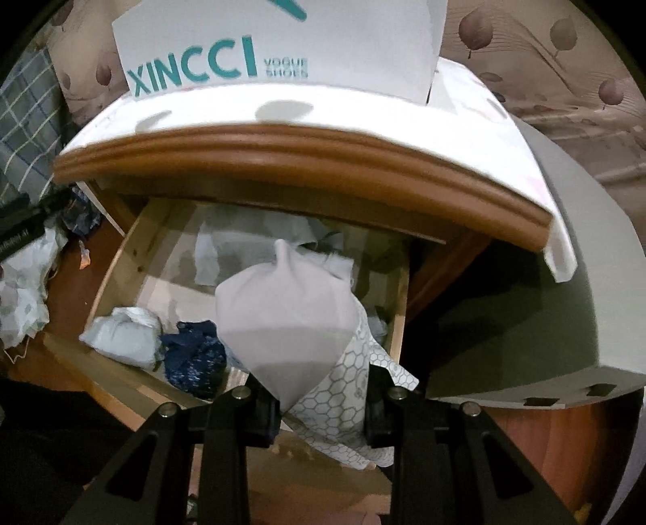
Q: Which is further into the scene, pixel (241, 326) or pixel (297, 143)?
A: Pixel (297, 143).
Q: What distance is there between pixel (384, 388) and pixel (358, 424)? No need to be exact.
A: 17mm.
Q: How far apart, point to point, are pixel (385, 433) and pixel (359, 385)? No need to be exact.
A: 20mm.
Q: What's the distance to pixel (256, 281) from the camera position? No need to be exact.
A: 86mm.
Q: How far is pixel (359, 385) from me, looking through this camera? No need to be exact.
A: 79mm.
Q: need distance pixel (297, 143) to pixel (256, 281)
No need to be exact.
A: 69mm.
Q: How far back from the lens is pixel (358, 424)? No need to be exact.
A: 80mm.
